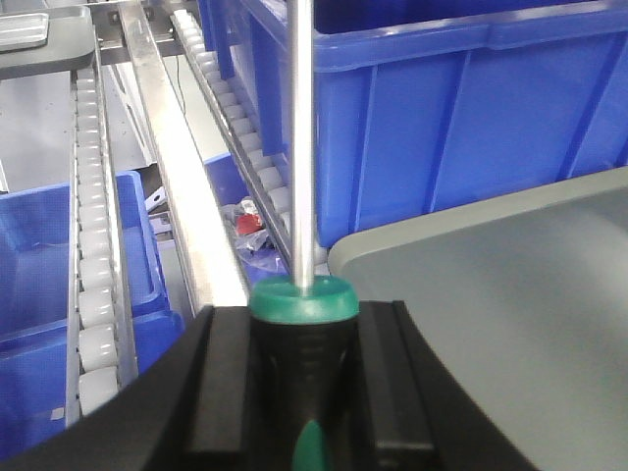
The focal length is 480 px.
**Work out how far the roller track at (97, 294) is from the camera's viewpoint. (in cm) Just the number.**
36.4

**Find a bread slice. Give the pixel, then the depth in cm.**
no bread slice visible

